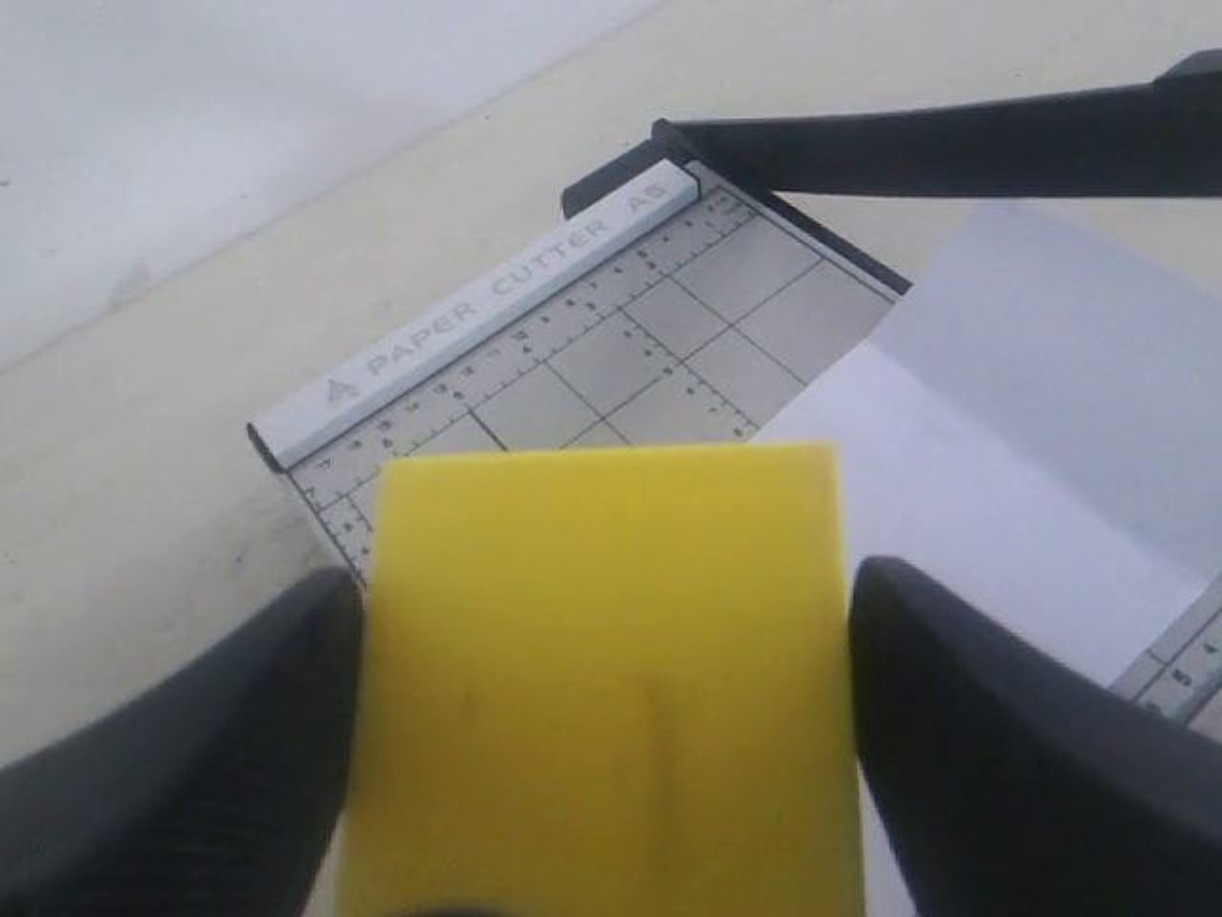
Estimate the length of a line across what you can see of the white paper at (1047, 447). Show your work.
Real size ≈ 10.6 cm
Endpoints: (899, 302), (1197, 595)
Size in pixels = √((1197 − 899)² + (595 − 302)²) = 418 px
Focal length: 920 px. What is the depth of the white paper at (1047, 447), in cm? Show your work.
Distance from the camera = focal length × real size / size in pixels = 920 × 10.6 / 418 = 23.3 cm
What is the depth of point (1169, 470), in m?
0.228
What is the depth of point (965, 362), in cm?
25.6
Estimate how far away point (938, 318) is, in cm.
26.4
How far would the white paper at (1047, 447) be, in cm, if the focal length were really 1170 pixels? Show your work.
Distance from the camera = focal length × real size / size in pixels = 1170 × 10.6 / 418 = 29.7 cm
